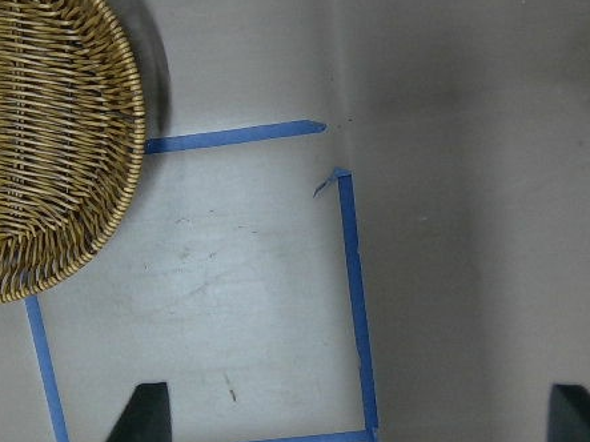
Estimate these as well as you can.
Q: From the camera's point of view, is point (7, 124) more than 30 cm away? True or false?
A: True
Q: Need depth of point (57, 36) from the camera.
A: 40.5 cm
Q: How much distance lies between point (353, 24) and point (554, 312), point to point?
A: 24.8 cm
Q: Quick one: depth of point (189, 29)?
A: 40.6 cm
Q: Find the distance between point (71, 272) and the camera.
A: 40.7 cm
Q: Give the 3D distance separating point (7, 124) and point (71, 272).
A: 11.2 cm
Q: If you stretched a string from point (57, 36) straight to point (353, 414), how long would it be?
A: 34.1 cm
